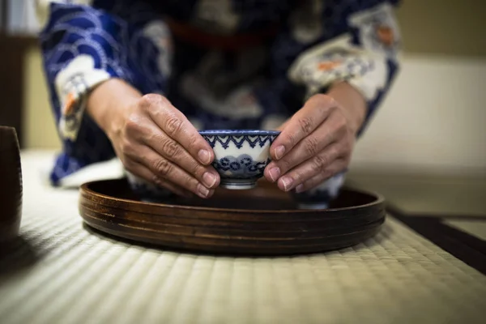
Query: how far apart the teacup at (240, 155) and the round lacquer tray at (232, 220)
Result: 7.3 cm
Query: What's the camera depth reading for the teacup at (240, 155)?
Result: 70.1 cm
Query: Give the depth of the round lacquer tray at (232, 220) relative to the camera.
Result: 67.0 cm
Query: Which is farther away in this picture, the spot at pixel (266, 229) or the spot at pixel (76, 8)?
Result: the spot at pixel (76, 8)
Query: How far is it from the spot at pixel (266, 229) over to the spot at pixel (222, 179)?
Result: 9.0 cm
